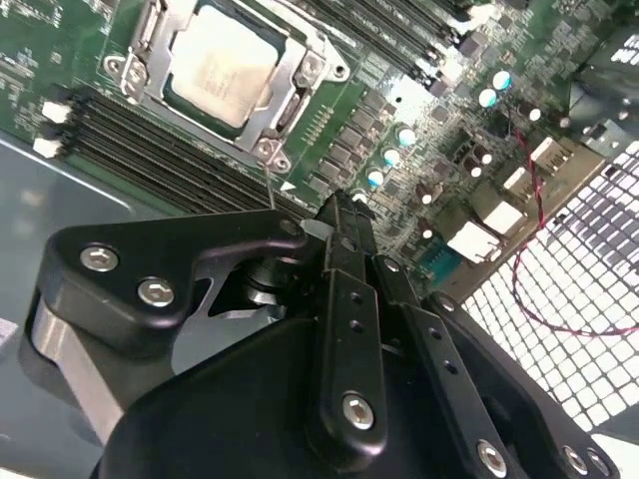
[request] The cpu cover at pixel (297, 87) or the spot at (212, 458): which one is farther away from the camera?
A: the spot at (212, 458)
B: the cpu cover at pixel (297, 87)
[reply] B
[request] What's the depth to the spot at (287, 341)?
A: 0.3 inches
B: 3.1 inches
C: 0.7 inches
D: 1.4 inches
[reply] B
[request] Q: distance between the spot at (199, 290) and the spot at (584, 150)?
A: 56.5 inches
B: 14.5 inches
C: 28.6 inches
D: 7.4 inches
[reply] D
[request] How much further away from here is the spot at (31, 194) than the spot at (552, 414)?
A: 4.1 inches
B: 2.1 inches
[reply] A
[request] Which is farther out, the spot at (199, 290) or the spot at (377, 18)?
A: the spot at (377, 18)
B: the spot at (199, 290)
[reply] A
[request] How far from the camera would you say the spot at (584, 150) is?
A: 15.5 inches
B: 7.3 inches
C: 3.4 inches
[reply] B
